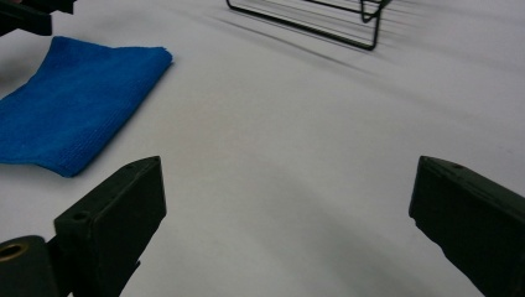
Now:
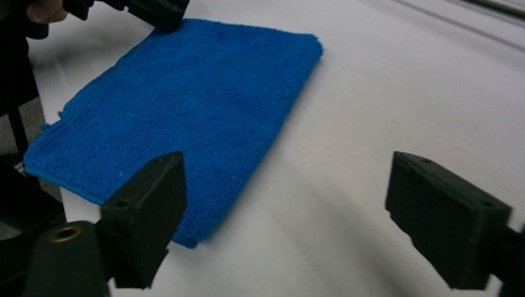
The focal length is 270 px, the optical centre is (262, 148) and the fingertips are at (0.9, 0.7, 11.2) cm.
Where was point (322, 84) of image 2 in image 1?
[171, 77]
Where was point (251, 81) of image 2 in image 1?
[118, 78]
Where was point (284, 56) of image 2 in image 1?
[141, 61]
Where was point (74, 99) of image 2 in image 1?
out of view
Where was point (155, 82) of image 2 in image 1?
[56, 90]
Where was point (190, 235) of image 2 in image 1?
[66, 166]
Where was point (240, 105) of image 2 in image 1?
[111, 94]
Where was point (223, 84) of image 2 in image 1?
[100, 83]
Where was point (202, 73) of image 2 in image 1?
[89, 79]
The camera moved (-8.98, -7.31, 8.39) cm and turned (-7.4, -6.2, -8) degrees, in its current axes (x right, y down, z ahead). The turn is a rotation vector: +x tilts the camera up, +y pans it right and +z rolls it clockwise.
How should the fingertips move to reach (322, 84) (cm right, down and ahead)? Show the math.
Match in image 1: (171, 77)
Lens distortion: small
With the camera's turn undone = (171, 77) rotated by (7.4, 6.2, 8) degrees = (212, 31)
Shift in x = 212 - 322 = -110 px
Pixels from centre = 212 - 262 = -50 px
Depth = (focal length * move right - pixels from centre * move ahead) / shift = (270 * (-8.98) - (-50) * 8.39) / (-110) = (-2424.6 - (-419.5)) / (-110) = -2005.1 / (-110) = 18.2 cm
Right of the camera = (x - centre x) * depth / focal length = (322 - 262) * 18.2 / 270 = 4.0 cm
Down from the camera = (y - centre y) * depth / focal length = (84 - 148) * 18.2 / 270 = -4.3 cm
From the fingertips = (right, down, depth) - fingertips = (4.0, -4.3, 18.2) - (0.9, 0.7, 11.2) = (3.1, -5.0, 7.0) cm
Between the fingers? no
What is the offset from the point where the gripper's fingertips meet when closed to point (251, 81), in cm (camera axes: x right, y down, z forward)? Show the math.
Match in image 1: (118, 78)
Lens distortion: small
With the camera's turn undone = (118, 78) rotated by (7.4, 6.2, 8) degrees = (161, 26)
Shift in x = 161 - 251 = -90 px
Pixels from centre = 161 - 262 = -101 px
Depth = (focal length * move right - pixels from centre * move ahead) / shift = (270 * (-8.98) - (-101) * 8.39) / (-90) = (-2424.6 - (-847.39)) / (-90) = -1577.21 / (-90) = 17.5 cm
Right of the camera = (x - centre x) * depth / focal length = (251 - 262) * 17.5 / 270 = -0.7 cm
Down from the camera = (y - centre y) * depth / focal length = (81 - 148) * 17.5 / 270 = -4.3 cm
From the fingertips = (right, down, depth) - fingertips = (-0.7, -4.3, 17.5) - (0.9, 0.7, 11.2) = (-1.6, -5.0, 6.3) cm
Between the fingers? no
